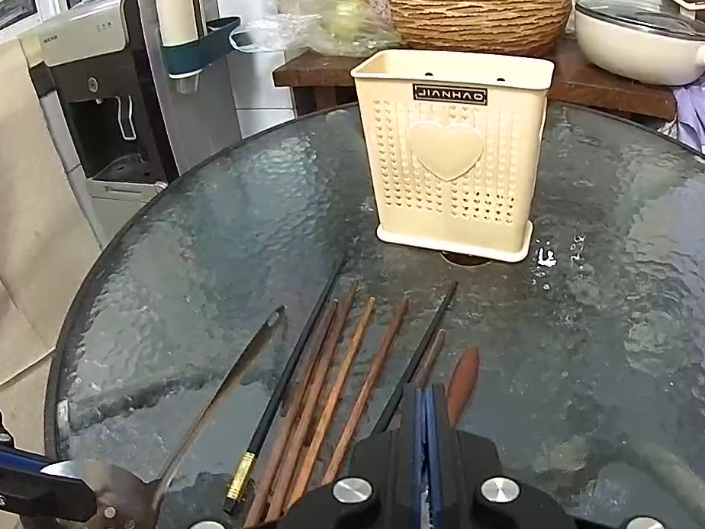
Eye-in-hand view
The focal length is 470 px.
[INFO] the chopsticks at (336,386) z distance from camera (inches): 12
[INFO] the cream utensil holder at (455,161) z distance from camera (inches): 14
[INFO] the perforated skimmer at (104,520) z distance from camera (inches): 5
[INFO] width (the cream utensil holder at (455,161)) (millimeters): 135
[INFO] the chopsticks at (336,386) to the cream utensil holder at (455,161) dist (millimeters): 185
